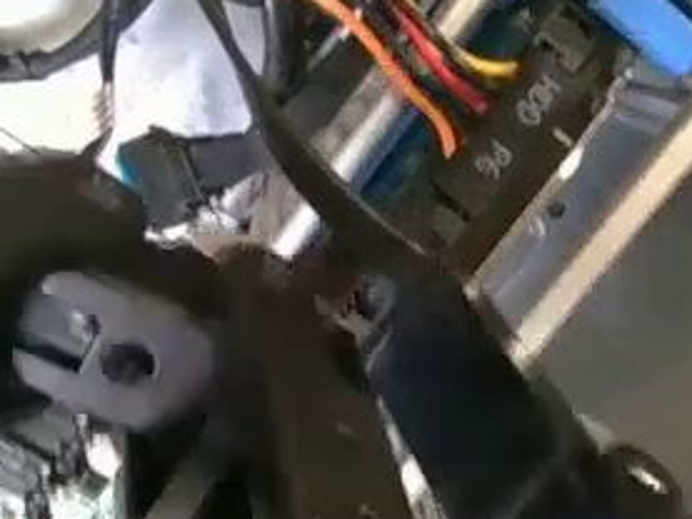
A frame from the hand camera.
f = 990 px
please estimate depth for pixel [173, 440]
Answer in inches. 4
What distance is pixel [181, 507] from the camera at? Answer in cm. 10
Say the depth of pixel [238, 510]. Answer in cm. 9
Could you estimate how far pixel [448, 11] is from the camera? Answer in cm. 15
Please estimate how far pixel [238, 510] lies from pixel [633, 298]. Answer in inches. 7
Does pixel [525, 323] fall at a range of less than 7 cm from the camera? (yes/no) No
